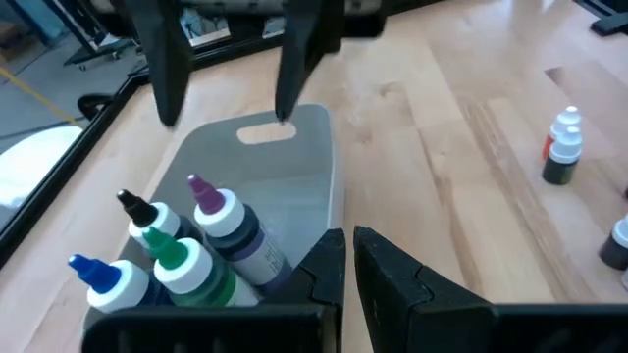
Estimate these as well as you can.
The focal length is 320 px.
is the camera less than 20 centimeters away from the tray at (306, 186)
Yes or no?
No.

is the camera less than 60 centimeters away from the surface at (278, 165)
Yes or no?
Yes.

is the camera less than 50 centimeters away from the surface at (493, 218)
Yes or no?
Yes.

